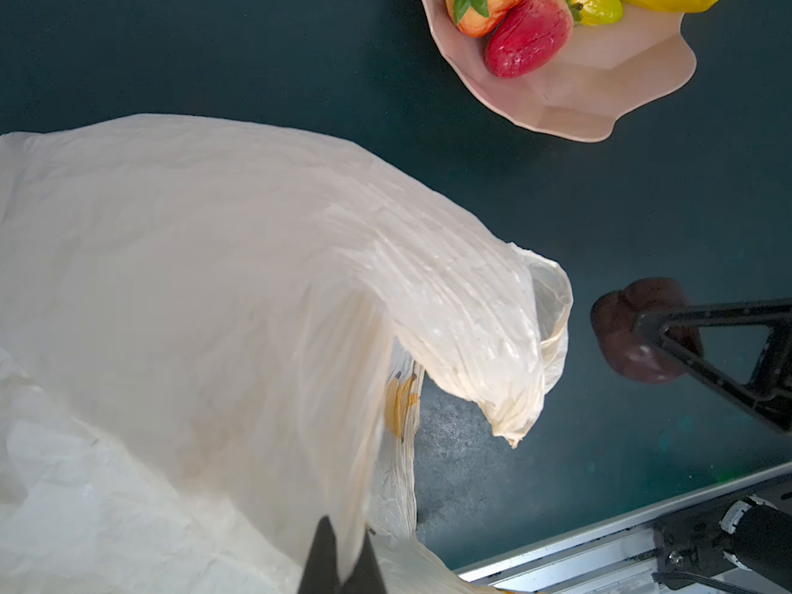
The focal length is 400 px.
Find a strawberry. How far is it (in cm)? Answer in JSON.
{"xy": [535, 30], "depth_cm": 29.7}
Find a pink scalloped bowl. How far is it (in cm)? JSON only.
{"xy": [626, 63], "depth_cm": 33.2}
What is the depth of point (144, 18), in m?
0.301
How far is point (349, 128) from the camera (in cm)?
32.9
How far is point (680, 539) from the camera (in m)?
0.398
